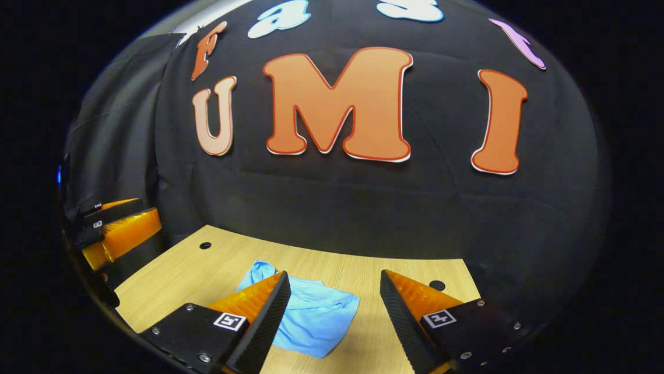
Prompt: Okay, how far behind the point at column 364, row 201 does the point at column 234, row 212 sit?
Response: Along the depth axis, the point at column 234, row 212 lies beyond the point at column 364, row 201 by 16.2 centimetres.

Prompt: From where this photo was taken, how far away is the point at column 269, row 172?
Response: The distance between the lens and the point at column 269, row 172 is 50.5 centimetres.

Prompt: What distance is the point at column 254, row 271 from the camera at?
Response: The point at column 254, row 271 has a depth from the camera of 45.4 centimetres.

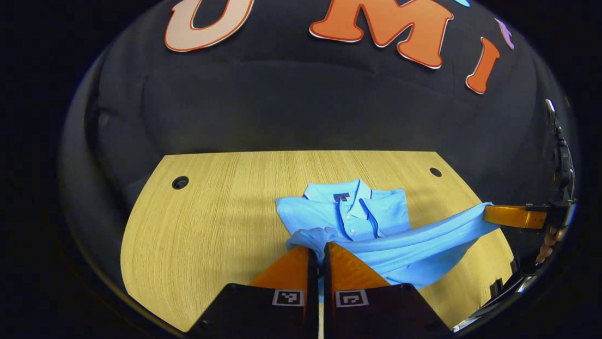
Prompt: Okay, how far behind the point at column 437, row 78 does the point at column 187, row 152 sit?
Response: Along the depth axis, the point at column 187, row 152 lies beyond the point at column 437, row 78 by 21.2 centimetres.

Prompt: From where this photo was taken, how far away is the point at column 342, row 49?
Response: The distance between the lens and the point at column 342, row 49 is 29.4 centimetres.

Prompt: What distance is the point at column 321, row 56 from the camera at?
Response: The point at column 321, row 56 has a depth from the camera of 31.2 centimetres.

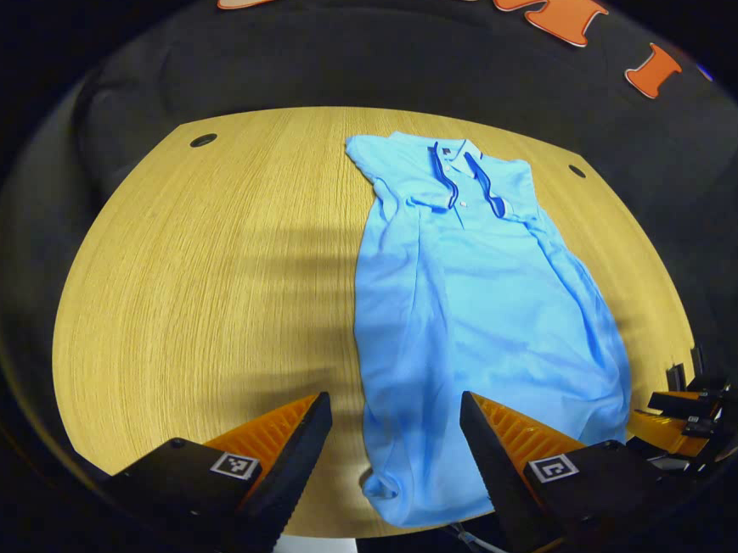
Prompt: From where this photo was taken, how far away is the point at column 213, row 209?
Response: The distance between the lens and the point at column 213, row 209 is 29.4 centimetres.

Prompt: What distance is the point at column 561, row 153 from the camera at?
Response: The point at column 561, row 153 has a depth from the camera of 54.2 centimetres.

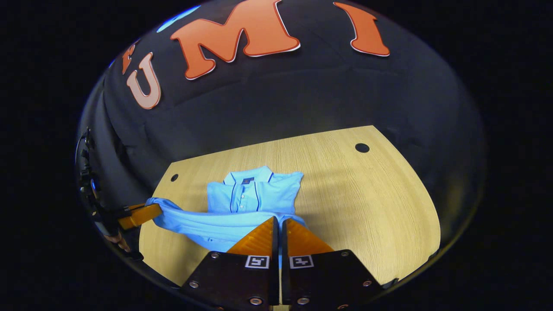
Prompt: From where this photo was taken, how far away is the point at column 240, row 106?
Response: The distance between the lens and the point at column 240, row 106 is 41.3 centimetres.

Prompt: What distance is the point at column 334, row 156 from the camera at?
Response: The point at column 334, row 156 has a depth from the camera of 41.8 centimetres.

